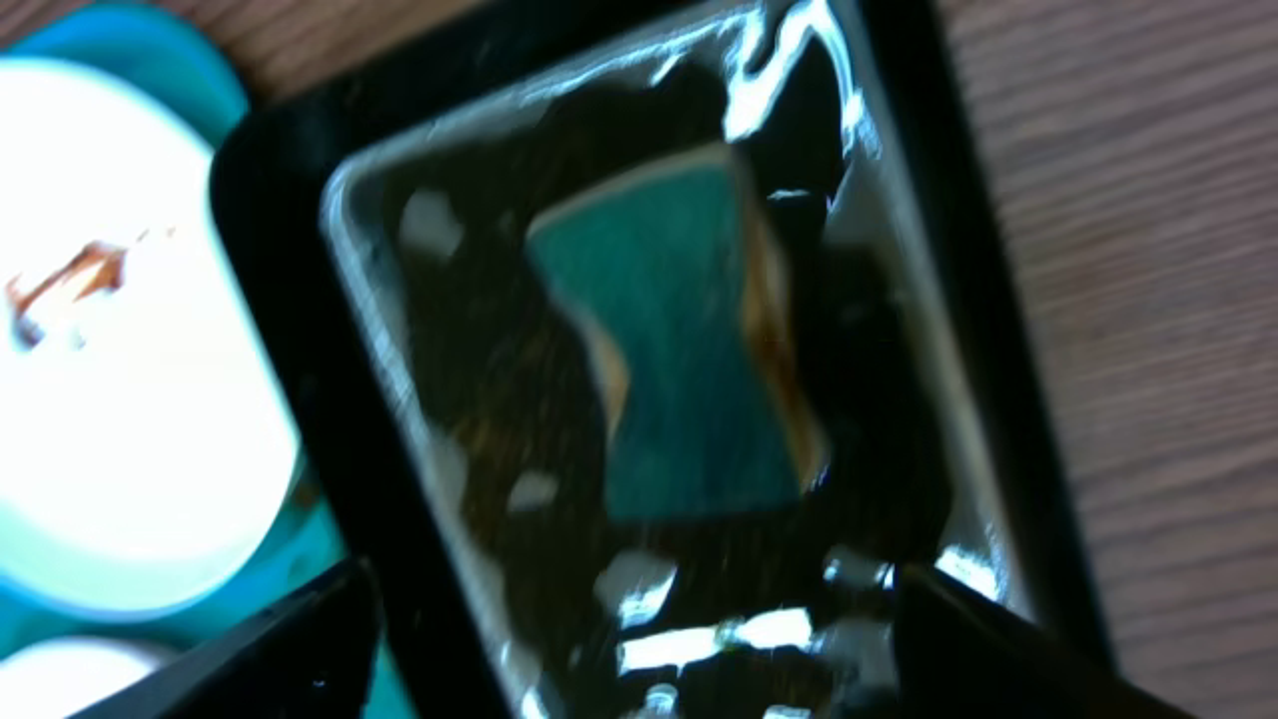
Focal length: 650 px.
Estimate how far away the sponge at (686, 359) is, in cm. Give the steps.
Physical size ≈ 9.3 cm
Endpoints: (628, 172), (734, 512)
Size in the image = √((734 - 628)² + (512 - 172)²) = 356 px
Distance = focal length · physical size / size in the image = 650 · 9.3 / 356 = 17.0 cm
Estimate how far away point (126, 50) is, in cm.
20.1
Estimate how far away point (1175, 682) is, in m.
0.185
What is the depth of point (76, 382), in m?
0.241
